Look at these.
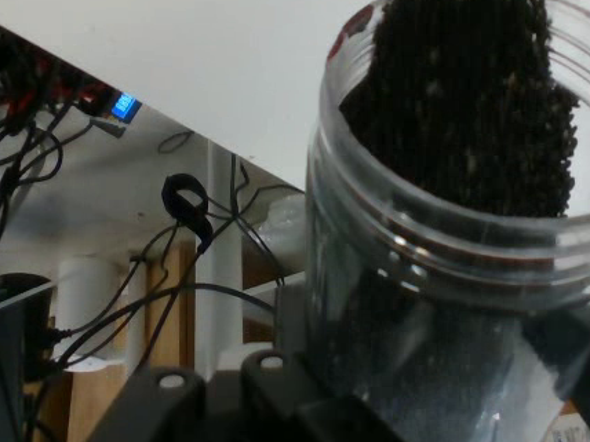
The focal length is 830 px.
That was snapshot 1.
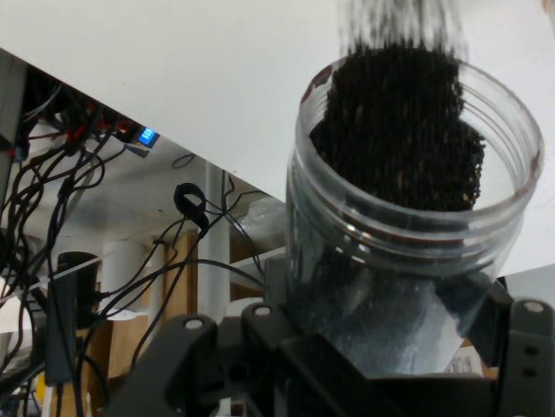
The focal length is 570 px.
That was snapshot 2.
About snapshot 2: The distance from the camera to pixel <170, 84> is 39 cm.
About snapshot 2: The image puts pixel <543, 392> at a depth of 10 cm.
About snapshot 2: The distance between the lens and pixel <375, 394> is 10 cm.
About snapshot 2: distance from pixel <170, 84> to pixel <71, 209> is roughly 143 cm
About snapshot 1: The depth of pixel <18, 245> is 187 cm.
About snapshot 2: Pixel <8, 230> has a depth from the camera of 64 cm.
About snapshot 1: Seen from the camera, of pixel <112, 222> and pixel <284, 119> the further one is pixel <112, 222>.
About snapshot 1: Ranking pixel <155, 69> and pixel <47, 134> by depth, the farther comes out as pixel <47, 134>.
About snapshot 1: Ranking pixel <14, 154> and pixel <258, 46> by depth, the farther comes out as pixel <14, 154>.
